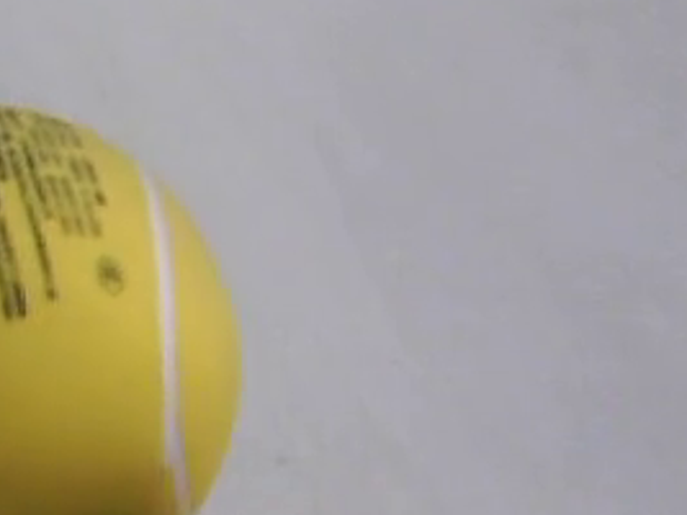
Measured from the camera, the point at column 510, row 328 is 41.2 cm away.
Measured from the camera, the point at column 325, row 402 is 37.1 cm away.
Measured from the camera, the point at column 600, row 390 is 39.0 cm away.
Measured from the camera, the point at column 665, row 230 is 47.0 cm away.
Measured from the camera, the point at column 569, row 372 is 39.6 cm away.
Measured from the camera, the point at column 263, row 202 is 46.1 cm away.
